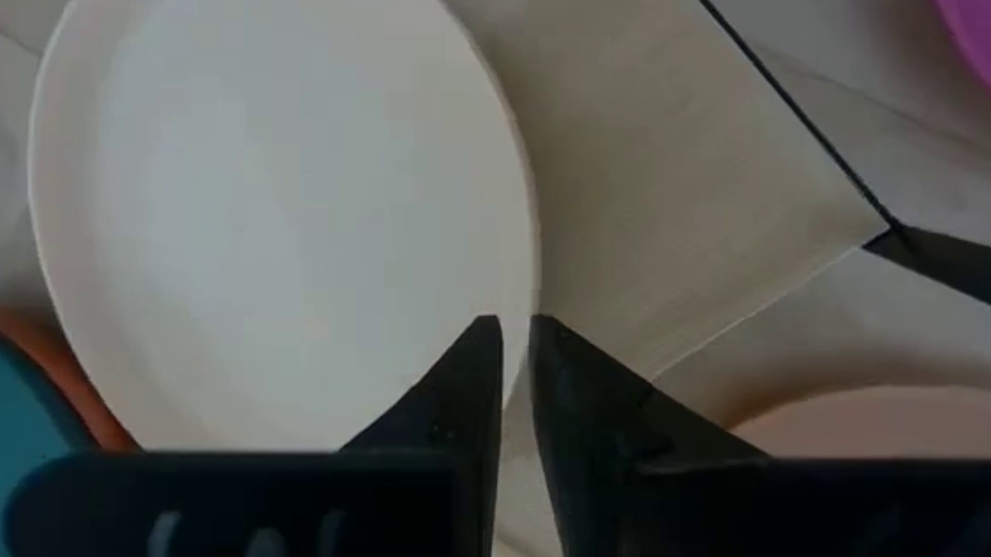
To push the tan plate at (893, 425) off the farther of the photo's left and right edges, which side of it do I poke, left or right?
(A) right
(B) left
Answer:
A
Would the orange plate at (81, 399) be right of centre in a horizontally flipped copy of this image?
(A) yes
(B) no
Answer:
A
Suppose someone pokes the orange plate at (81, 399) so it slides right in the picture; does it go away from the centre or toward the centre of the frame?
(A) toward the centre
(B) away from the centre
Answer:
A
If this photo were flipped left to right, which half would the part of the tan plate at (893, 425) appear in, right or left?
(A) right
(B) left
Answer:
B
